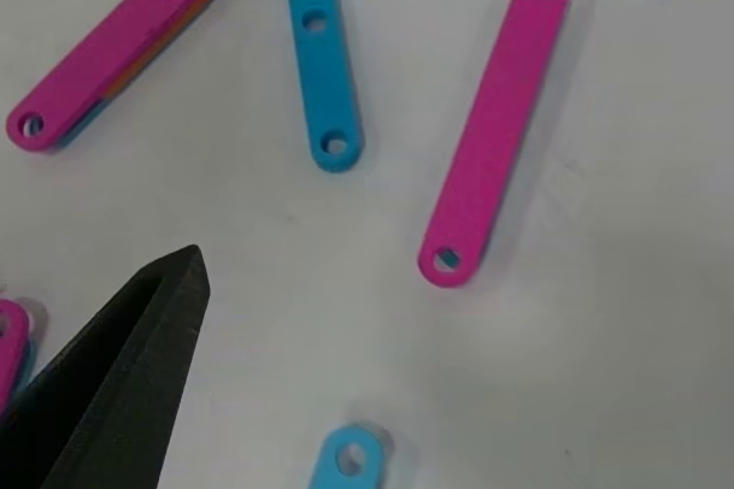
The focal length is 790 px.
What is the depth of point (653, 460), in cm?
25.2
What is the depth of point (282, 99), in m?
0.291
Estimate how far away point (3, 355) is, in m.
0.256
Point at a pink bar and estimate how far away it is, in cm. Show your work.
Position in the image: (454, 245)
Opposite edges: (469, 114), (525, 133)
Span in pixels = √((525 − 469)² + (133 − 114)²) = 59 px
Real span ≈ 2.0 cm
Distance from the camera = focal length × real span / span in pixels = 790 × 2.0 / 59 = 26.8 cm
